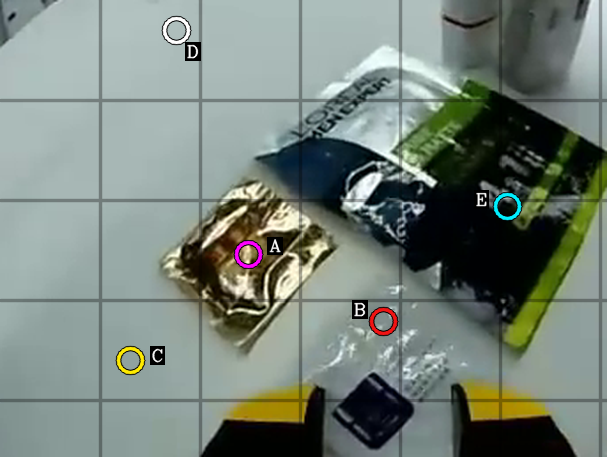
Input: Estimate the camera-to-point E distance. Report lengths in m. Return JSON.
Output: {"estimate_m": 0.147}
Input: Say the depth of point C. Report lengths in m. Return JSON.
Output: {"estimate_m": 0.157}
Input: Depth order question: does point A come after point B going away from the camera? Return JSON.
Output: {"estimate": true}
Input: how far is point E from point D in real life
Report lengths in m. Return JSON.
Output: {"estimate_m": 0.333}
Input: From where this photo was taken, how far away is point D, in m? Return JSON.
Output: {"estimate_m": 0.318}
